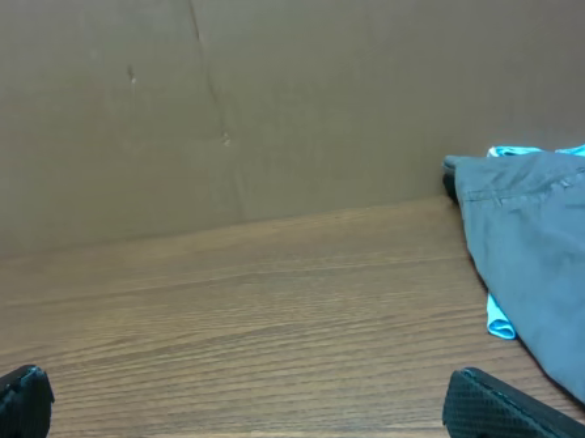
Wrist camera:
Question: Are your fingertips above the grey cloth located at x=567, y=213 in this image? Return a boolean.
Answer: false

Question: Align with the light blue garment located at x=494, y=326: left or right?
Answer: right

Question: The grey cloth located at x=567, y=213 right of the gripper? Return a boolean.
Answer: true

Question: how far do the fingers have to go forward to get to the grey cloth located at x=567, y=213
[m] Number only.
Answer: 0.288

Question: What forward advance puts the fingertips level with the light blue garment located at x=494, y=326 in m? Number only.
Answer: 0.213

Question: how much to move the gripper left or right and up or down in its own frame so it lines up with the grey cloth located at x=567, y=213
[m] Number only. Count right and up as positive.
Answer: [0.291, -0.072]

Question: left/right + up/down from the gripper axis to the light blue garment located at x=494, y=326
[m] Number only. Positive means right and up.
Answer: [0.201, -0.142]

